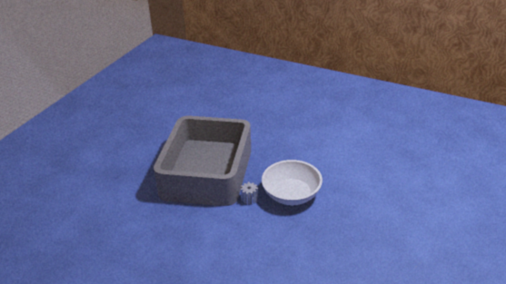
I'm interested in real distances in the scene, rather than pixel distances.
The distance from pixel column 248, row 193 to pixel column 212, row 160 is 4 inches.
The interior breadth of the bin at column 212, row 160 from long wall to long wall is 4 inches.
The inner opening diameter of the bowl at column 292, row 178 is 3 inches.
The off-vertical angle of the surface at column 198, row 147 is 90°.
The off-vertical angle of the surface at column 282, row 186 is 89°.
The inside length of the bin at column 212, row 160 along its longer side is 5 inches.
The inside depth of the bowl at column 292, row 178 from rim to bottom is 1 inch.
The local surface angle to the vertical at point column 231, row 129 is 0°.
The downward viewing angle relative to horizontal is 37°.
